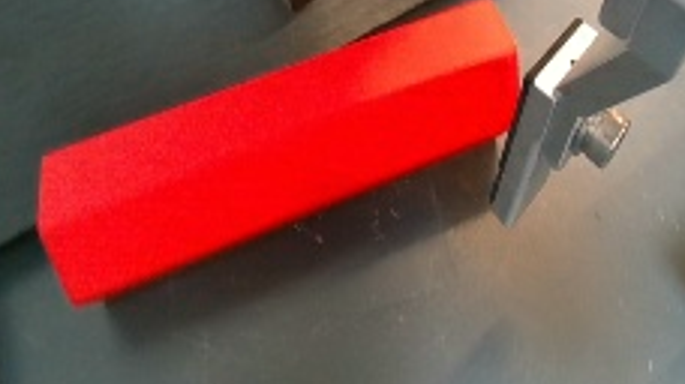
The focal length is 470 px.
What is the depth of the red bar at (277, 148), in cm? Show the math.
Physical size ~ 14.7 cm
Opposite edges: (42, 239), (516, 57)
Size in the image = sqrt((516 - 42)**2 + (239 - 57)**2) = 508 px
Distance = focal length * physical size / size in the image = 470 * 14.7 / 508 = 13.6 cm
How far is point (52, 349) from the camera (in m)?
0.149
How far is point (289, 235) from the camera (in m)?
0.166
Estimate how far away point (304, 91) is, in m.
0.147
